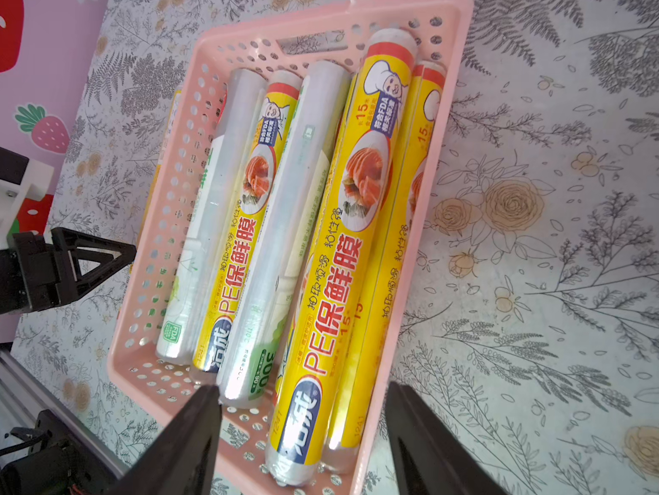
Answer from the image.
In this image, the depth of the surface at x=142, y=323 is roughly 11 in.
For the surface at x=117, y=245 versus the surface at x=572, y=104, closer to the camera is the surface at x=572, y=104.
The camera is separated from the surface at x=337, y=419 by 8 in.
With the surface at x=384, y=225 set to zero depth, the surface at x=125, y=123 sits at 9 in.
From the look of it, the surface at x=424, y=375 is 10 in from the camera.
Measured point to point, the surface at x=572, y=104 and the surface at x=125, y=123 are 23 in apart.
The straight-line distance between the surface at x=424, y=375 and the surface at x=384, y=225 is 5 in.
The segment joining the surface at x=117, y=245 and the surface at x=337, y=419 has a length of 11 in.
